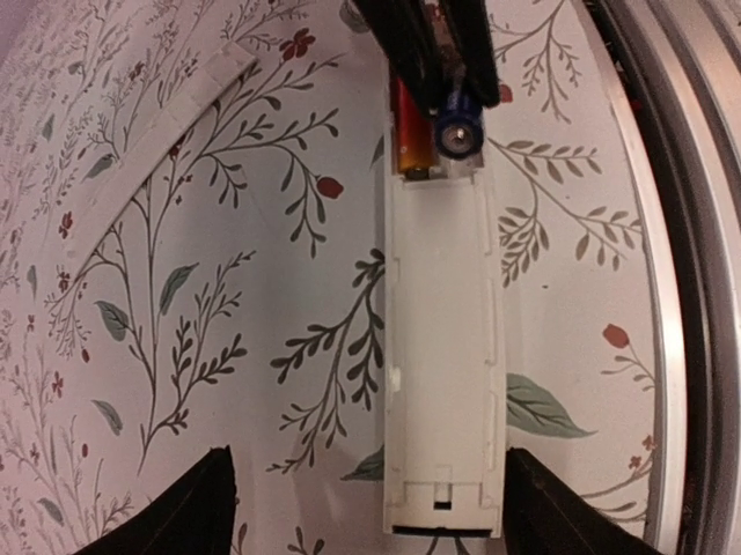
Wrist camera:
**Quick one: is the red-orange battery leftward of the tool tip? Write 1 for yes and 0 for no.**
0

**How far into the scene is the red-orange battery, counting from the camera?**
Its depth is about 10.2 centimetres.

